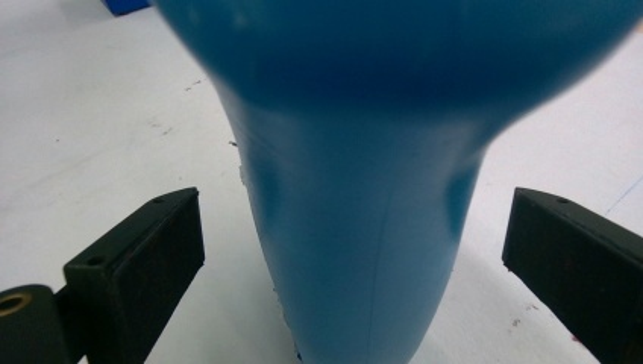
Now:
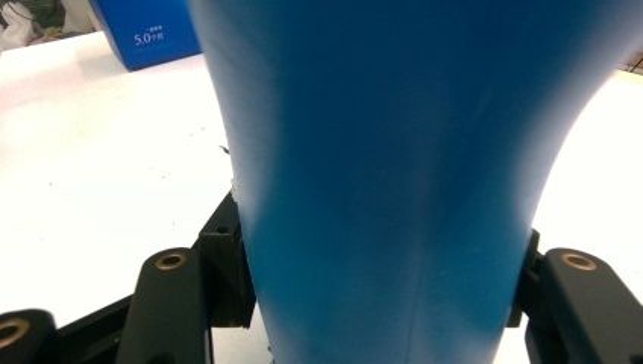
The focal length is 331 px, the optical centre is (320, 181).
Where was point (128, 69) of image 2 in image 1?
[113, 13]
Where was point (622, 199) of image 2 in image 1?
[596, 151]
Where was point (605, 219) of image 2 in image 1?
[577, 170]
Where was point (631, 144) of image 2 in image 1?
[616, 96]
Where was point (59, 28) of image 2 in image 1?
out of view
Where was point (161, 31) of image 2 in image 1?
out of view
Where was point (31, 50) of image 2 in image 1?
out of view
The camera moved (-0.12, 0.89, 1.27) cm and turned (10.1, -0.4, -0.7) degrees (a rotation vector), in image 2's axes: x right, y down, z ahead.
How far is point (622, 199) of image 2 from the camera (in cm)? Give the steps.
Same point in image 1: (596, 151)
Lens distortion: small
Without the rotation = (596, 151) rotated by (-10.1, 0.4, 0.7) degrees = (600, 213)
Disparity in x = 600 - 622 = -22 px
Pixels from centre = 600 - 320 = 280 px
Depth = (focal length * move right - pixels from centre * move ahead) / disparity = (331 * (-0.12) - 280 * 1.27) / (-22) = (-39.72 - 355.6) / (-22) = -395.32 / (-22) = 18.0 cm
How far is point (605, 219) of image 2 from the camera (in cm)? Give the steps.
Same point in image 1: (577, 170)
Lens distortion: small
Without the rotation = (577, 170) rotated by (-10.1, 0.4, 0.7) degrees = (583, 232)
Disparity in x = 583 - 605 = -22 px
Pixels from centre = 583 - 320 = 263 px
Depth = (focal length * move right - pixels from centre * move ahead) / disparity = (331 * (-0.12) - 263 * 1.27) / (-22) = (-39.72 - 334.01) / (-22) = -373.73 / (-22) = 17.0 cm
